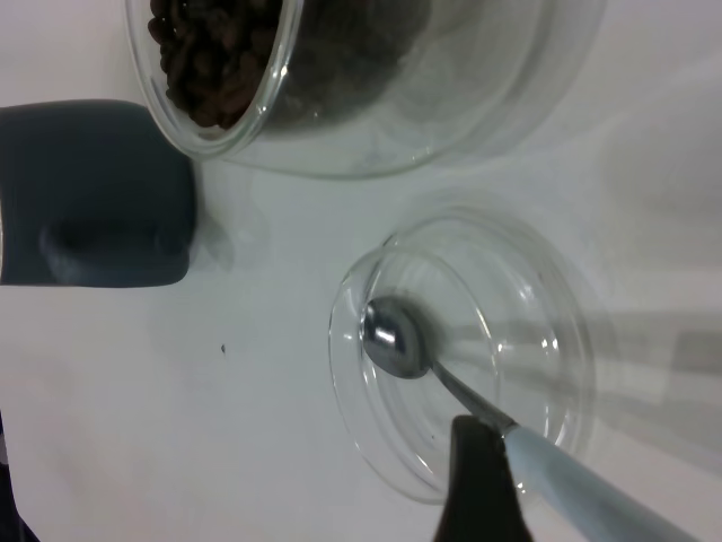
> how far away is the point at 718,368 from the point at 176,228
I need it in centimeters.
24.7 cm
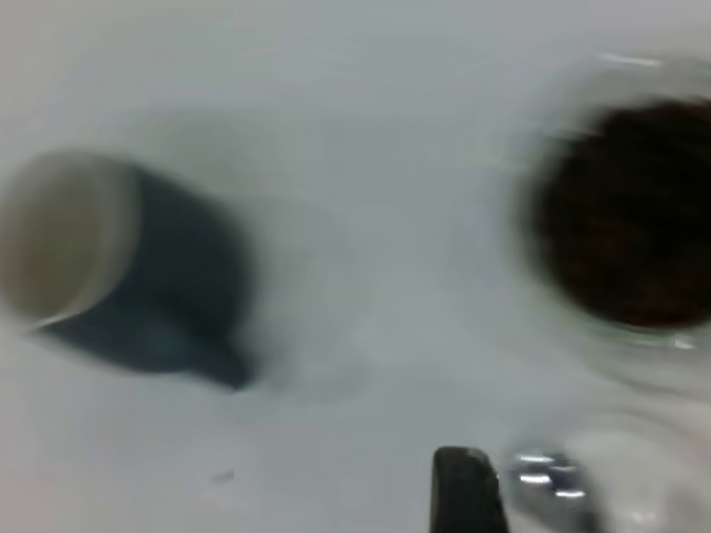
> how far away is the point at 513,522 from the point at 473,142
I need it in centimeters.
15.4 cm
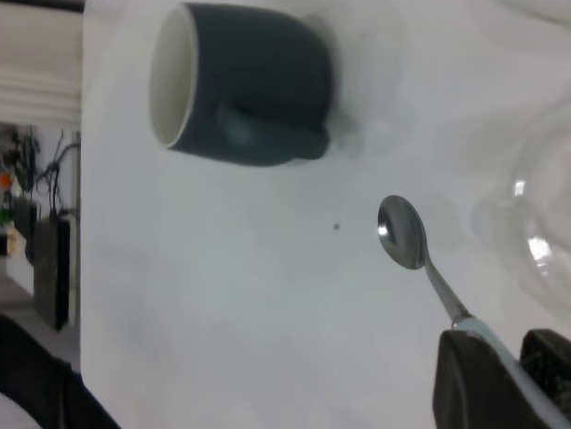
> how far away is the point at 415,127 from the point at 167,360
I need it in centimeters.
39.2 cm
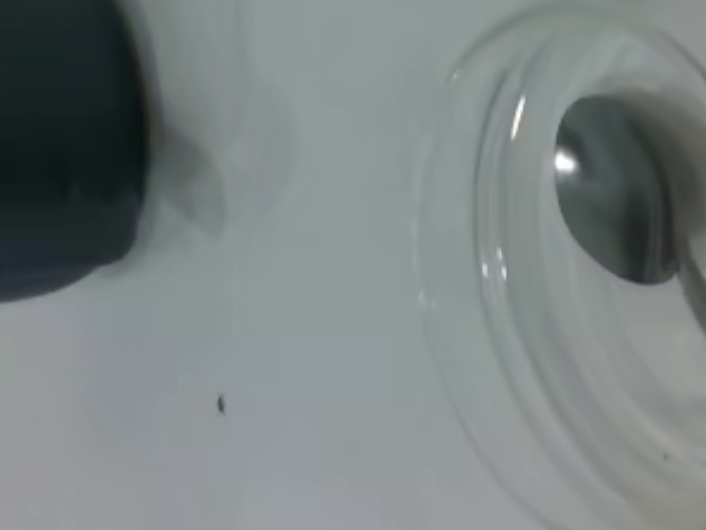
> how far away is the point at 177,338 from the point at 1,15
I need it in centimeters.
9.2 cm
